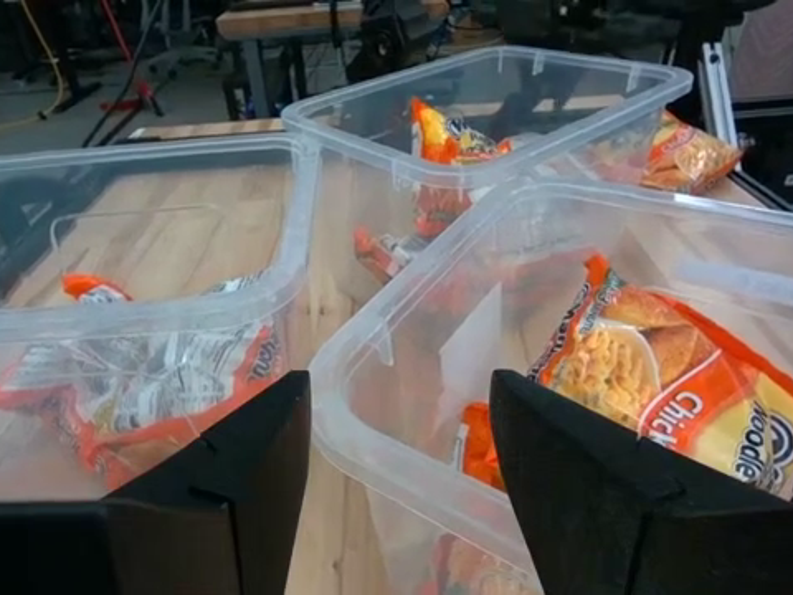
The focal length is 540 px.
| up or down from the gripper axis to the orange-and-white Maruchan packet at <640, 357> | down |
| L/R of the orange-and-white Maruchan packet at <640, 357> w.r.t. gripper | right |
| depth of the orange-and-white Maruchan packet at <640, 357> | 21.6 cm |
